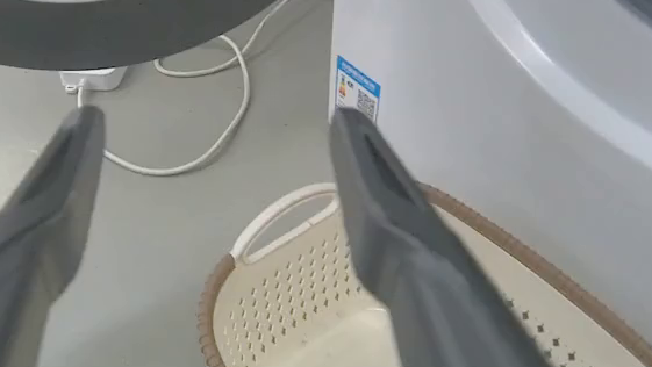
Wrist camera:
Is the point at (366,160) set back farther from the camera than the point at (78,42)?
No.
Where along the depth axis is the point at (560,302), counting from the camera in centimeters? Round it. Just the number.
46
How big is the depth gap between the point at (489,213) and the point at (482,24) in centimeters? Round it. Just the number.
10
Checking: how far is the point at (643,302) from my camera right now in centimeters? Round it. Just the number.
48
the point at (306,267) further than 100cm from cam
No.
